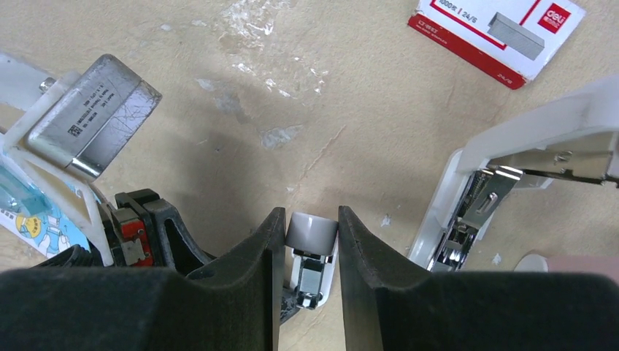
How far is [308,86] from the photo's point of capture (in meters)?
0.189

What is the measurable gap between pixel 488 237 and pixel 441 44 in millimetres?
116

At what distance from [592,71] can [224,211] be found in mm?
228

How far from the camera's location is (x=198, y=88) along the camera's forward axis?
202 mm

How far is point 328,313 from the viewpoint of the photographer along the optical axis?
0.225m

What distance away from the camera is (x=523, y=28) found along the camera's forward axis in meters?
0.149

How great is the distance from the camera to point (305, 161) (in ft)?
0.658

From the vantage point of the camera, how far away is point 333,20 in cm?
17.8

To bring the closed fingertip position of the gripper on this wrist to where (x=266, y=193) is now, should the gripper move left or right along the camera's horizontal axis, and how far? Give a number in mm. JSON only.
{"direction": "left", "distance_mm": 31}

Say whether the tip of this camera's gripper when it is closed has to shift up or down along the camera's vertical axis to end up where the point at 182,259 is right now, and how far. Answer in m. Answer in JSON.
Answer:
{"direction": "down", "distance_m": 0.022}

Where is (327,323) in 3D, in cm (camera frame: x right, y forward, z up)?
(0.9, 22.7, -10.2)

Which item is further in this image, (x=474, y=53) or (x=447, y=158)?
(x=447, y=158)

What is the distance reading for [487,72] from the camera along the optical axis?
0.550ft

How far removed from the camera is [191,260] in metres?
0.147

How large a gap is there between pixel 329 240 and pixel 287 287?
100mm

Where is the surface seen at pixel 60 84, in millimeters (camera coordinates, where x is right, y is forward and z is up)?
(-85, 105, 32)

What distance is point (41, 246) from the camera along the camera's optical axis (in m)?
0.254

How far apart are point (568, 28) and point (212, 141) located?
20.2cm

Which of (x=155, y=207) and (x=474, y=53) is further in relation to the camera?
(x=474, y=53)

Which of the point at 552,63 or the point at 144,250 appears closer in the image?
the point at 144,250

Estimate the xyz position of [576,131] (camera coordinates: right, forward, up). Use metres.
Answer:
(0.068, 0.082, 0.013)

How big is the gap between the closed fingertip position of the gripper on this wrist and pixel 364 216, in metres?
0.063

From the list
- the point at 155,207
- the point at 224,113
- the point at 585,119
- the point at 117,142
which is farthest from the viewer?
the point at 224,113

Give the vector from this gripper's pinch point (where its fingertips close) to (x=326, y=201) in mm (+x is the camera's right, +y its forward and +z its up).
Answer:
(9, 55, 2)

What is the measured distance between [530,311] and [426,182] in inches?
6.51

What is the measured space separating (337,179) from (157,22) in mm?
149

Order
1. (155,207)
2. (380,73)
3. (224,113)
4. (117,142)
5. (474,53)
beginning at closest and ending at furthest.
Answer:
(117,142)
(155,207)
(474,53)
(380,73)
(224,113)
